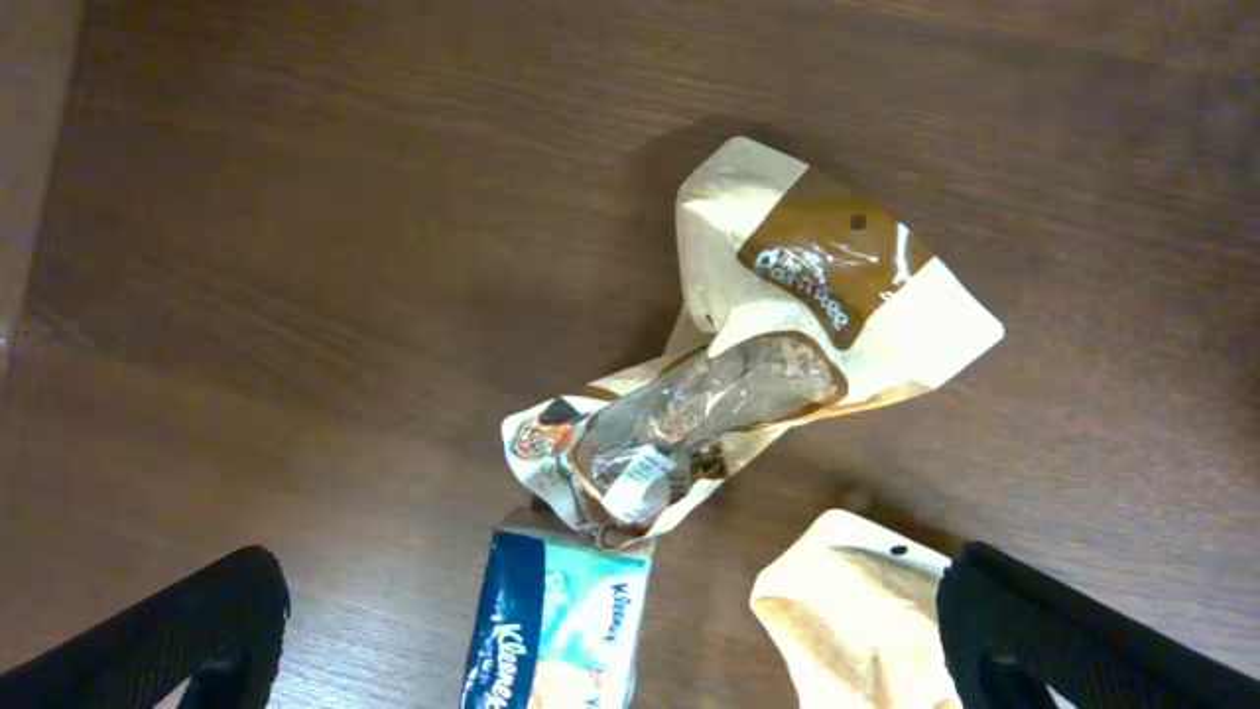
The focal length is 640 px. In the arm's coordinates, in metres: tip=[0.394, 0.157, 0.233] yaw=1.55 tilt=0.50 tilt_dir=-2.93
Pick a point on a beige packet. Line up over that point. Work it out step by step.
Beige packet: pixel (833, 323)
Spot straight below the gripper: (682, 445)
Error right in the image ≈ 0.068 m
Error up in the image ≈ 0.056 m
Image right, in the arm's axes = (cos(yaw), sin(yaw)) = (cos(1.55), sin(1.55)) = (0.021, 1.000)
Image up, in the arm's axes = (-sin(yaw), cos(yaw)) = (-1.000, 0.021)
Move = error right × image right + error up × image up = 0.068 × (0.021, 1.000) + 0.056 × (-1.000, 0.021) = (-0.055, 0.069) m
New position = tip + move = (0.394, 0.157) + (-0.055, 0.069) = (0.339, 0.226) m
Length of the move = √((-0.055)² + 0.069²) = 0.088 m
Lined up to begin with (within 0.02 m)? 0.088 ≥ 0.02, so no
